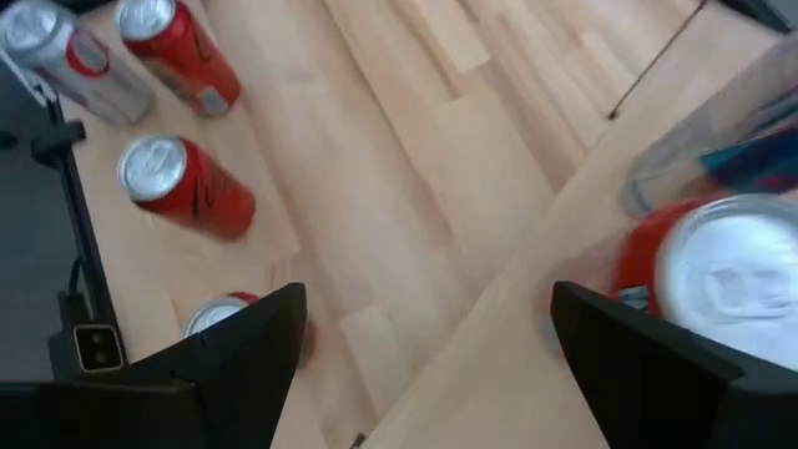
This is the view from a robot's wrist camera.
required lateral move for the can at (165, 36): left
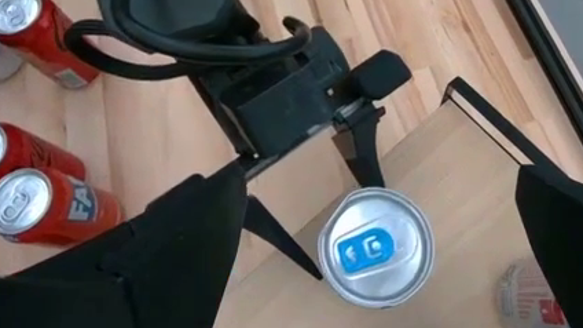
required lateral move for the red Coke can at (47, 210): left
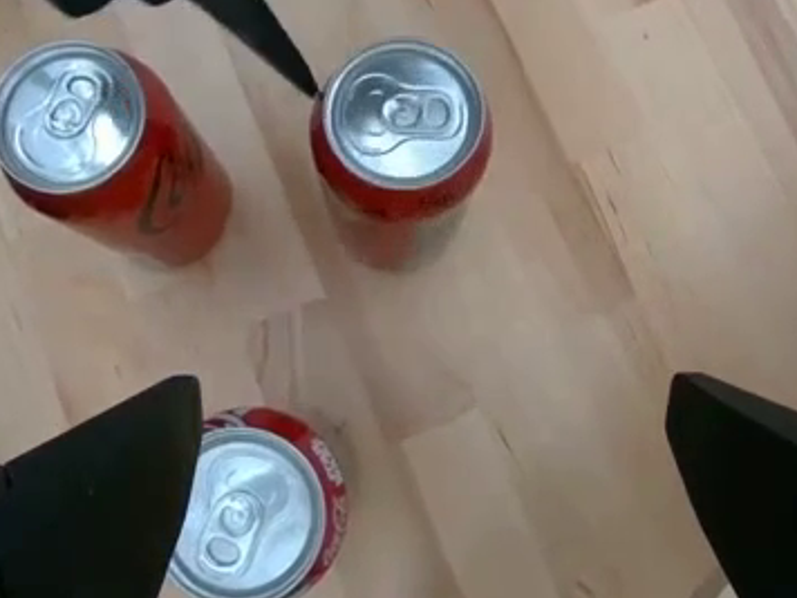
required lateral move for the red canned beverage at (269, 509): left
